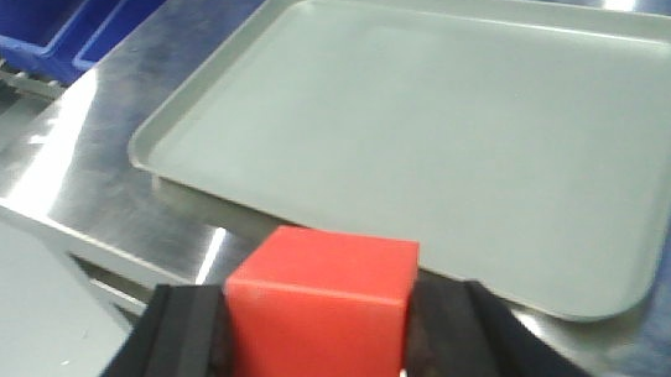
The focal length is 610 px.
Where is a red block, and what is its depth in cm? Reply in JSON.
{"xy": [320, 343], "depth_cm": 10.7}
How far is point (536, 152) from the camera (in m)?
0.353
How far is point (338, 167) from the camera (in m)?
0.386
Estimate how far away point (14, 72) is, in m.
1.609
